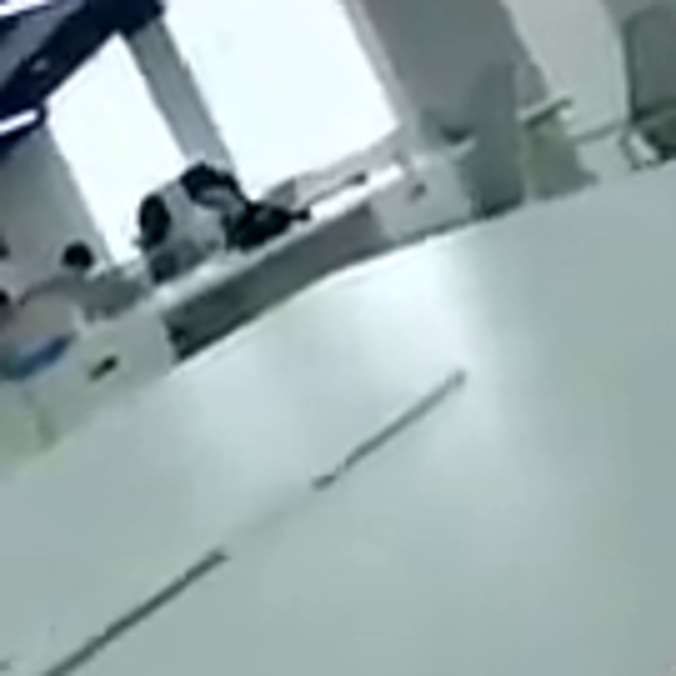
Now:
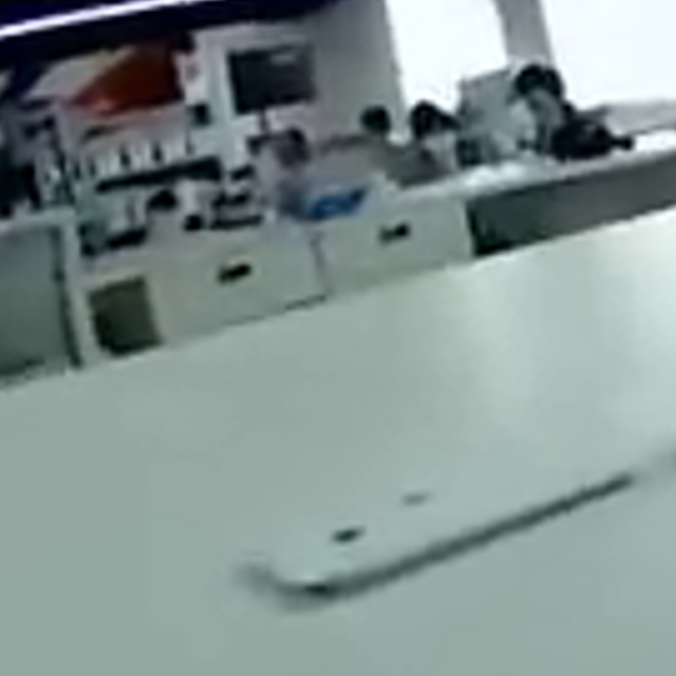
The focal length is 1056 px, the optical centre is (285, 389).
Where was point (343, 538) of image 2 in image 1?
[11, 661]
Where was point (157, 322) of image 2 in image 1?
out of view
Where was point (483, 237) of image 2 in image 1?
[183, 345]
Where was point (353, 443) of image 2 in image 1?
[33, 582]
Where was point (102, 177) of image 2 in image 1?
out of view
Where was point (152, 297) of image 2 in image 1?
out of view
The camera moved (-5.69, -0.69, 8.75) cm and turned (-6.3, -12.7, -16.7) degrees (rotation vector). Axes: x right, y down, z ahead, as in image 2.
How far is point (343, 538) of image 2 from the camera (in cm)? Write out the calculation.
Match in image 1: (11, 661)
Lens distortion: too large to triangulate
Depth by eye ~ 35.4 cm
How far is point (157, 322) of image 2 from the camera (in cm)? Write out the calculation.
Match in image 1: out of view, so can't triangulate
Depth by eye ~ 228.3 cm
